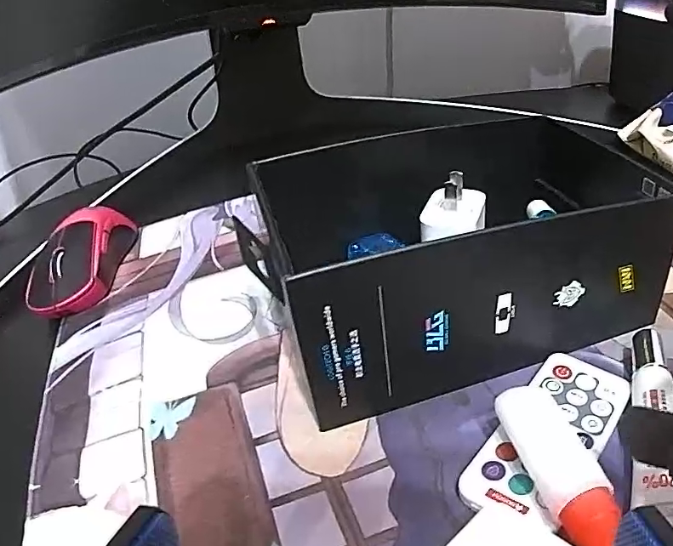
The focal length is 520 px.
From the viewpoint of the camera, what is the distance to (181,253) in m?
0.342

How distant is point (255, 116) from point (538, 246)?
1.313ft

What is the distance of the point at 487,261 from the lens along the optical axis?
17.7cm

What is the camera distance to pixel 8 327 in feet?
1.009

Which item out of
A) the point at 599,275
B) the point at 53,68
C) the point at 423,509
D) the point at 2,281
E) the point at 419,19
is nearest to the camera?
the point at 423,509

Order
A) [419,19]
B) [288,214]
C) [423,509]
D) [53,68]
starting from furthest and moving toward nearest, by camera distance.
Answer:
[419,19] > [53,68] > [288,214] > [423,509]

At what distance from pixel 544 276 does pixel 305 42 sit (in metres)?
0.435

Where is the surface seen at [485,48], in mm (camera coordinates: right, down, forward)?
(177, -289, 599)

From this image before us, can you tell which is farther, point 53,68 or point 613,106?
point 613,106

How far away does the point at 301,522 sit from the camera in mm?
166

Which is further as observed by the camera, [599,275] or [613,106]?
[613,106]

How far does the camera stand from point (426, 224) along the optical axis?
237mm

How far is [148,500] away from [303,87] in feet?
1.445

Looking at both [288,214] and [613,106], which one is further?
[613,106]

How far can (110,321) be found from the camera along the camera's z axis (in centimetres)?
28.9

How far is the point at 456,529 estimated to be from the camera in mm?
154

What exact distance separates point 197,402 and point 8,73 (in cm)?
27.9

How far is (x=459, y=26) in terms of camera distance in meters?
0.570

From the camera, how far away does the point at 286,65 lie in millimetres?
502

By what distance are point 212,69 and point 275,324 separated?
1.178 ft

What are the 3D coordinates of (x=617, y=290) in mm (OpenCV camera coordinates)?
(121, 4, 204)

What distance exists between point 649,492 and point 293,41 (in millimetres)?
493

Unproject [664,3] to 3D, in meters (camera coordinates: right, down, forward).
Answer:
(0.332, -0.309, 0.428)
